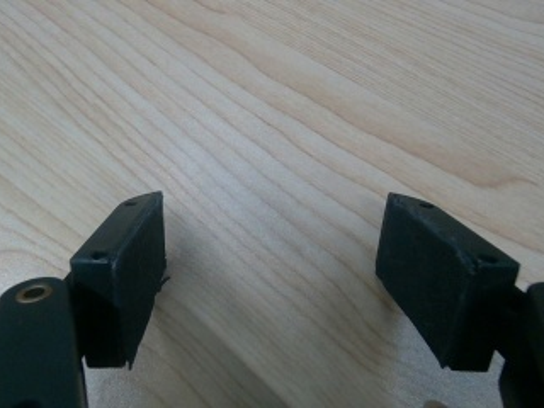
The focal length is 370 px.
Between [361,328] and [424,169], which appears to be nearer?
[361,328]

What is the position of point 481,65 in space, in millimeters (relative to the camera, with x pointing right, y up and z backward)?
(85, 57, -159)

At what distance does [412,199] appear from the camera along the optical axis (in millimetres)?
89

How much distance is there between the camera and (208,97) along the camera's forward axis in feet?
0.459

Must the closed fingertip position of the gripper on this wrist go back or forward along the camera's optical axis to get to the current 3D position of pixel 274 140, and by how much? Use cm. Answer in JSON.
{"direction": "forward", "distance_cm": 1.9}

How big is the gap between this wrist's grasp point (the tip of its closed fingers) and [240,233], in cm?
0.8

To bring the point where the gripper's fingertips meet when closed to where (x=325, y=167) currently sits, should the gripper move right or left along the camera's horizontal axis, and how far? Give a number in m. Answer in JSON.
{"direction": "right", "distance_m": 0.020}

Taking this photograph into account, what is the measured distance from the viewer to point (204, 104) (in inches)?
5.44

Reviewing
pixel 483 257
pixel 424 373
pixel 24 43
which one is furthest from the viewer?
pixel 24 43

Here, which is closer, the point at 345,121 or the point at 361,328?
the point at 361,328

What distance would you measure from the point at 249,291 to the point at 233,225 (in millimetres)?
21

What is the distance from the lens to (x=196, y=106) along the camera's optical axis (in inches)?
5.42

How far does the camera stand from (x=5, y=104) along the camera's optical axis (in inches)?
5.18

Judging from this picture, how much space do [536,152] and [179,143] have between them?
0.125 meters

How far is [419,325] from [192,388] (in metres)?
0.056

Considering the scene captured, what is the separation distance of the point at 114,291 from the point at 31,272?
2.26 inches

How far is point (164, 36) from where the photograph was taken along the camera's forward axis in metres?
0.156

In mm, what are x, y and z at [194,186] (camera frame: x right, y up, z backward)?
(-26, 6, -120)

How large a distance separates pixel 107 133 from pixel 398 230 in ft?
0.335

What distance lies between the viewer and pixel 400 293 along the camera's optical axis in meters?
0.085

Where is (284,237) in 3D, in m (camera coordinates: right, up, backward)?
(0.004, -0.010, -0.114)

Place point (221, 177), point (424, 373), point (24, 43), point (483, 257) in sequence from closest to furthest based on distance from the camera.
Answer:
1. point (483, 257)
2. point (424, 373)
3. point (221, 177)
4. point (24, 43)

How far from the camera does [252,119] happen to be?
0.136 metres

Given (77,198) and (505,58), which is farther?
(505,58)

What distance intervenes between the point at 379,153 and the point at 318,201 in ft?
0.099

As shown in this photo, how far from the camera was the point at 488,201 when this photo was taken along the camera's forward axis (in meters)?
0.126

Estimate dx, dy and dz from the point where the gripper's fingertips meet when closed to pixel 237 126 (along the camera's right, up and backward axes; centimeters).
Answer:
(-1.0, 3.5, -2.1)
